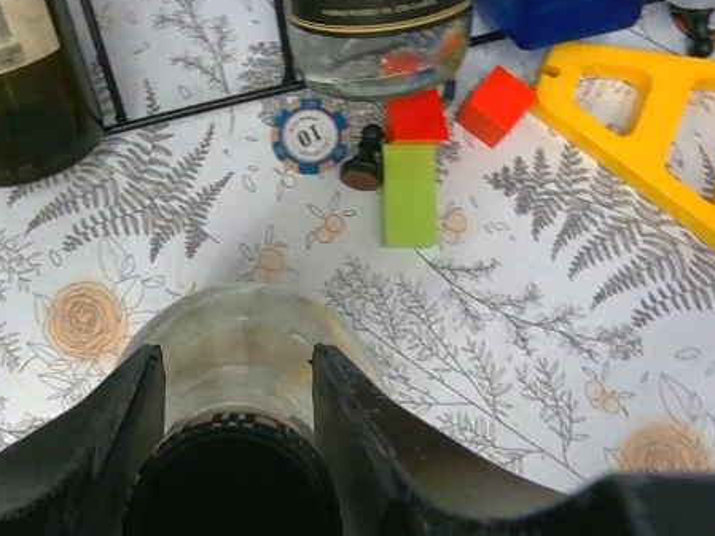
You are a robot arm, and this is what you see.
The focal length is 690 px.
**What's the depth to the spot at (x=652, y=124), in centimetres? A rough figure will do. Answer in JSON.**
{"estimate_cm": 36}

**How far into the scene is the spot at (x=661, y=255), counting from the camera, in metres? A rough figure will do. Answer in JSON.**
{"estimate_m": 0.37}

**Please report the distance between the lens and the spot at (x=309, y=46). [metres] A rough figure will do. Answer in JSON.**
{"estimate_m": 0.30}

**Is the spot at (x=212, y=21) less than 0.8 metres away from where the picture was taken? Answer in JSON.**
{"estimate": true}

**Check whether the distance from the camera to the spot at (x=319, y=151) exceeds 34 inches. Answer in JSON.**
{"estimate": false}

